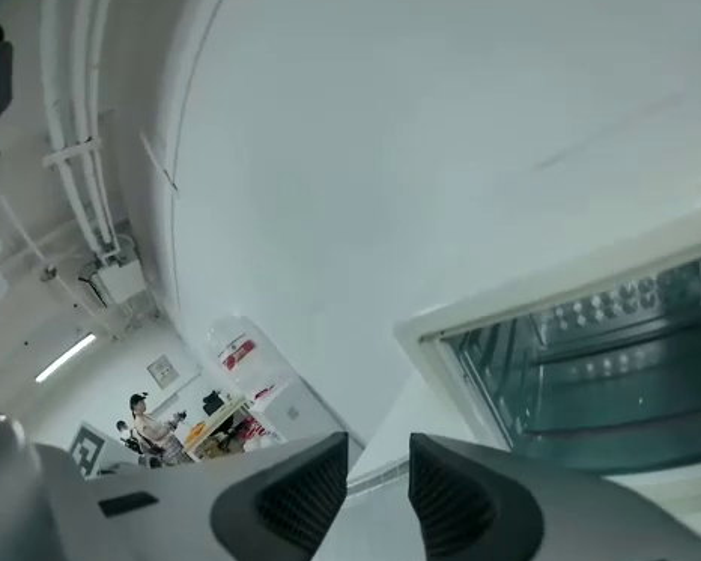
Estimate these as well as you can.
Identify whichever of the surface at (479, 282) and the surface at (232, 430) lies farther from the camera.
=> The surface at (232, 430)
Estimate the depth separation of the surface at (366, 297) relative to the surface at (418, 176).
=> 21.5 centimetres
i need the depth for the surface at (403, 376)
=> 68.2 centimetres
